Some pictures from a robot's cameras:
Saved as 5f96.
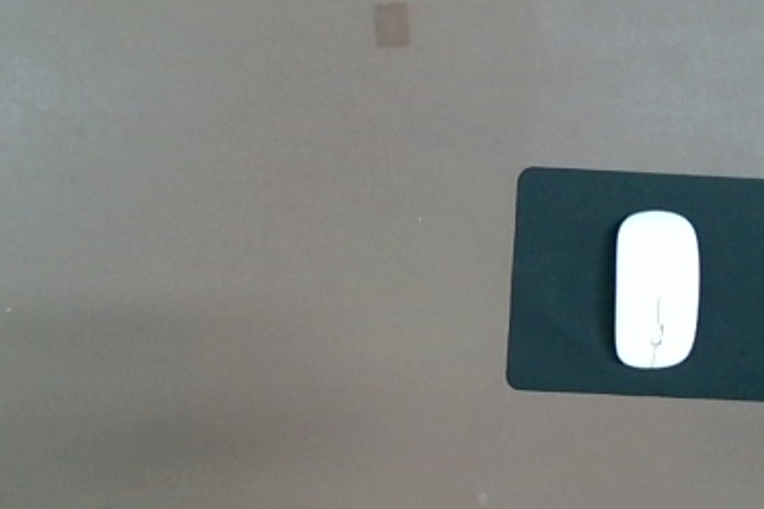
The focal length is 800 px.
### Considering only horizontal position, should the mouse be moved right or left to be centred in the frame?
left

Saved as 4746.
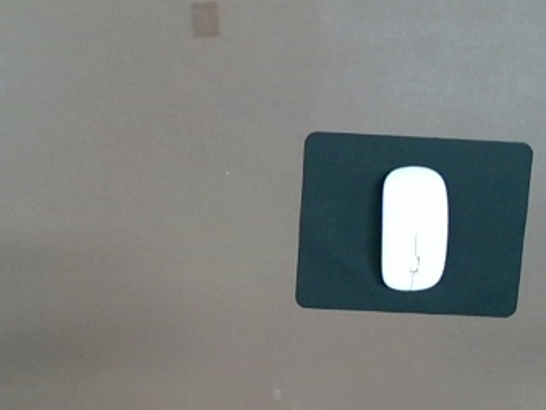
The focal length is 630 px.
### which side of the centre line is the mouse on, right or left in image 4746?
right

